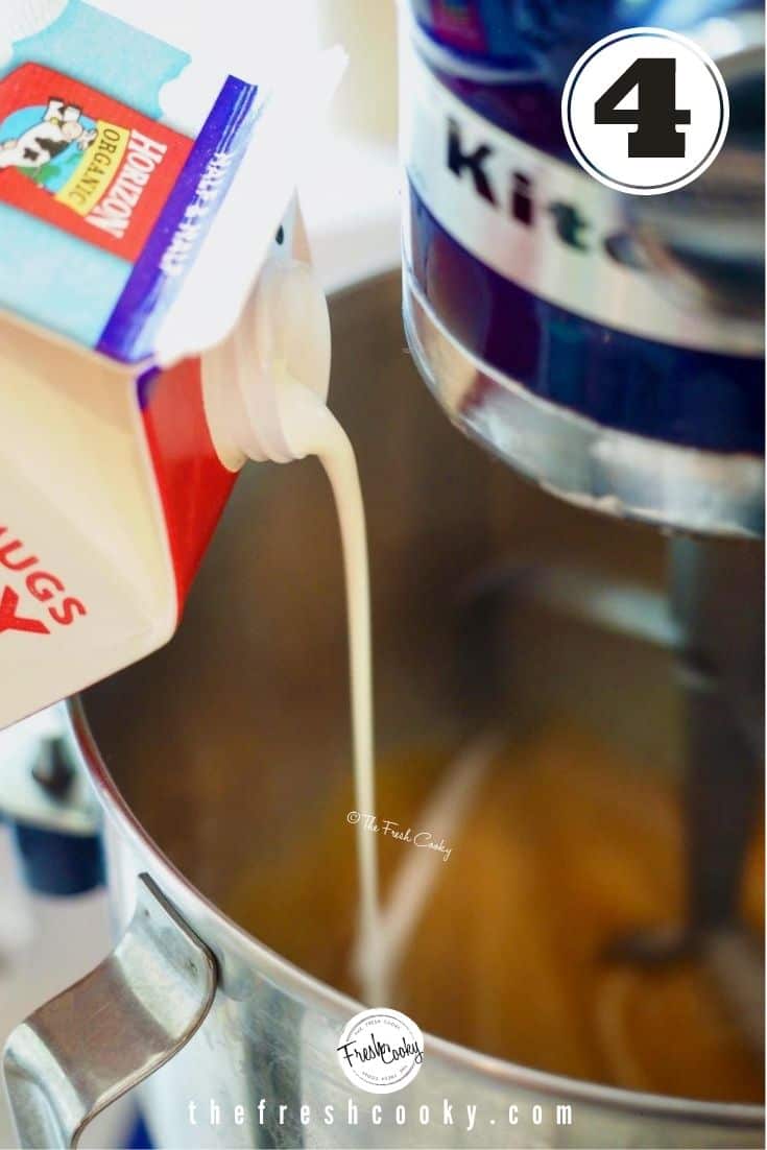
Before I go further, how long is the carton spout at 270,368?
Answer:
My estimate is 1.3 inches.
